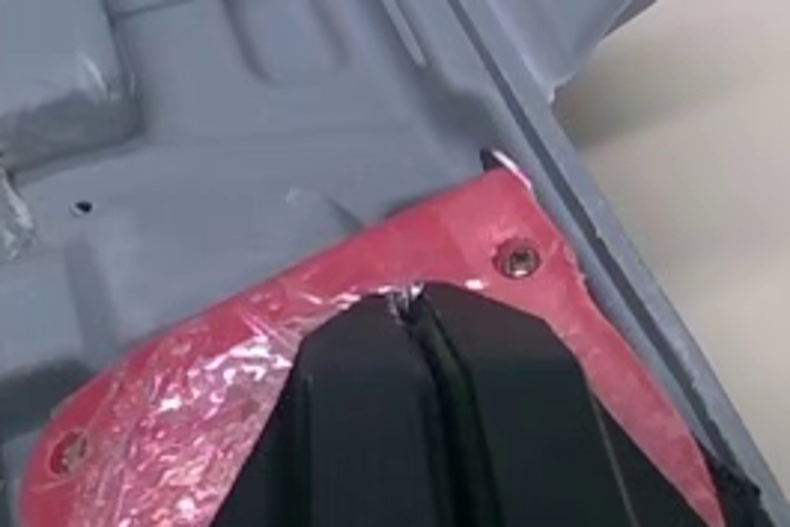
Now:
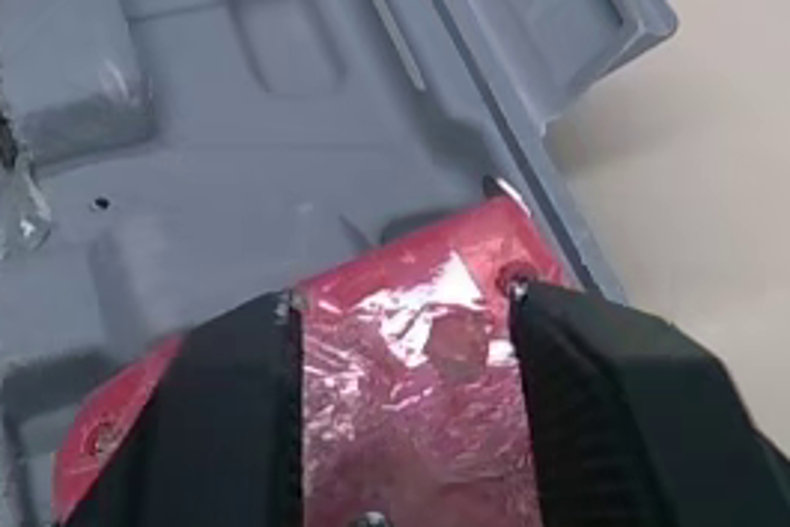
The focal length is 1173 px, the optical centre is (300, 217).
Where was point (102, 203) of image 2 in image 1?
[84, 207]
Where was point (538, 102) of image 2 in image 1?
[543, 66]
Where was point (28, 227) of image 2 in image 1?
[9, 236]
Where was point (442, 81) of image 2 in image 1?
[442, 53]
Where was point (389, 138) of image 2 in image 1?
[391, 118]
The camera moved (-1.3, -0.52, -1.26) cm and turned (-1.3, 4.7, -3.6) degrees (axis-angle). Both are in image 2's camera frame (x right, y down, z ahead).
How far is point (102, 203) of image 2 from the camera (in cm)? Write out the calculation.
Same point in image 1: (84, 207)
Lens distortion: small
Corrected for the turn = (84, 207) rotated by (1.3, -4.7, 3.6) degrees = (-15, 163)
Disparity in x = -15 - 102 = -117 px
Pixels from centre = -15 - 300 = -315 px
Depth = (focal length · move right - pixels from centre · move ahead) / disparity = (1173 · (-1.3) - (-315) · (-1.26)) / (-117) = (-1524.9 - 396.9) / (-117) = -1921.8 / (-117) = 16.4 cm
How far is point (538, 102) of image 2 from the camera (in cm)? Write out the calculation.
Same point in image 1: (543, 66)
Lens distortion: small
Corrected for the turn = (543, 66) rotated by (1.3, -4.7, 3.6) degrees = (454, 54)
Disparity in x = 454 - 538 = -84 px
Pixels from centre = 454 - 300 = 154 px
Depth = (focal length · move right - pixels from centre · move ahead) / disparity = (1173 · (-1.3) - 154 · (-1.26)) / (-84) = (-1524.9 - (-194.04)) / (-84) = -1330.86 / (-84) = 15.8 cm
